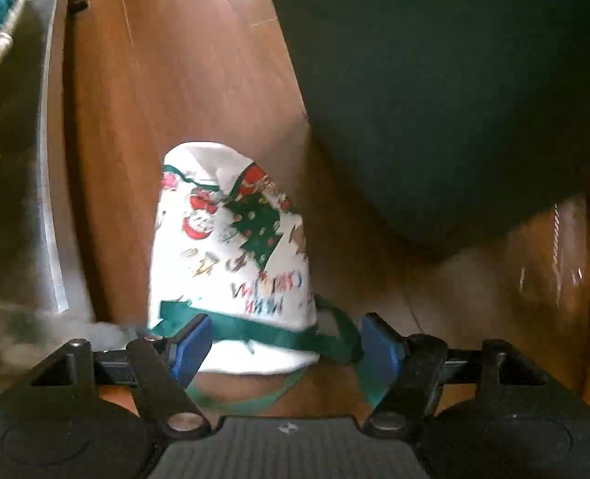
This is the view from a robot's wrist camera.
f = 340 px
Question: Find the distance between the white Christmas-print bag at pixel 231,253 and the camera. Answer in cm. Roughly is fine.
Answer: 25

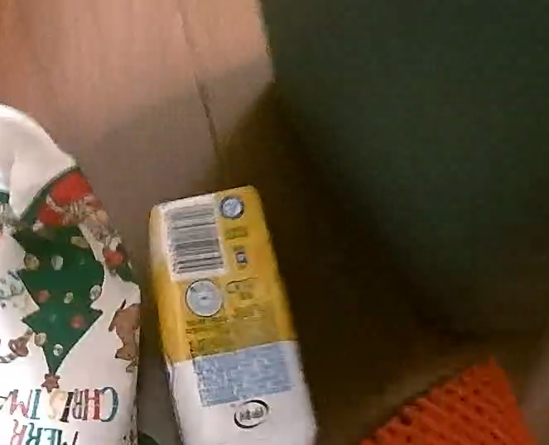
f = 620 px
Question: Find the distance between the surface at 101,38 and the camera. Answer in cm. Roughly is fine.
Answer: 32

